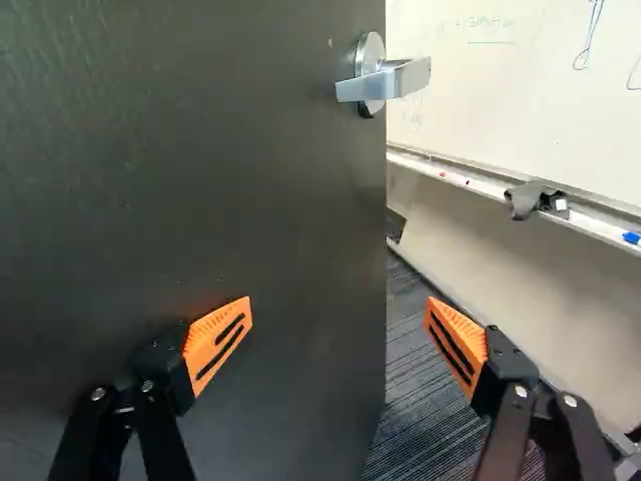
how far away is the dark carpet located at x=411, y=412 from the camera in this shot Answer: around 84.0 cm
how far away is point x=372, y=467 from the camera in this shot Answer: around 73.3 cm
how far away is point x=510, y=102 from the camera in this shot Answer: around 61.4 cm
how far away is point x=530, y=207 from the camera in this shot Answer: around 56.1 cm
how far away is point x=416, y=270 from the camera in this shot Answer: around 141.7 cm
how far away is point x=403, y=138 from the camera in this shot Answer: around 105.6 cm
